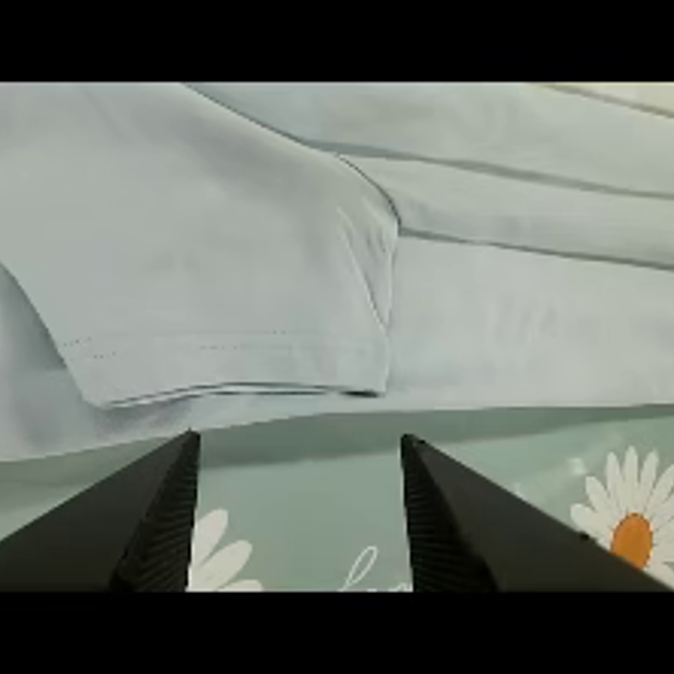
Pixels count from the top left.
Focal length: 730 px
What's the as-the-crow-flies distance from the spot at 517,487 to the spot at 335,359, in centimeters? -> 13.7
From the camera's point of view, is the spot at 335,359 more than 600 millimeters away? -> No
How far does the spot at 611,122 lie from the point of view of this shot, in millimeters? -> 436
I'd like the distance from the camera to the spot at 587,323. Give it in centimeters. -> 43.1
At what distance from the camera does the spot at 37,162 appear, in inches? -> 10.8
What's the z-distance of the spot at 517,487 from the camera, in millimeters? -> 403
